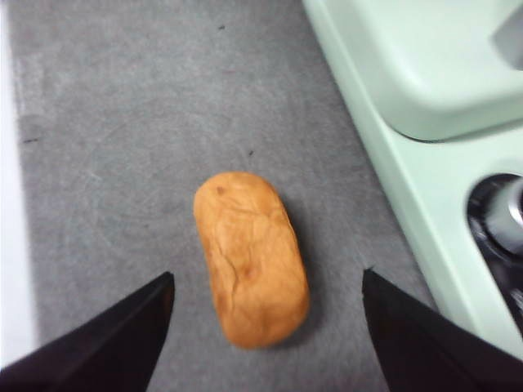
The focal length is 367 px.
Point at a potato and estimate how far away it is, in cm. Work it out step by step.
Pixel: (250, 258)
Endpoints: (233, 172), (272, 344)
Size in the image = sqrt((272 - 233)**2 + (344 - 172)**2) = 176 px
Real size ~ 8.9 cm
Depth = focal length * real size / size in the image = 367 * 8.9 / 176 = 18.6 cm
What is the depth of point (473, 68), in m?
0.171
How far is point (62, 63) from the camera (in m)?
0.269
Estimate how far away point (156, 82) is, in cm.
26.7
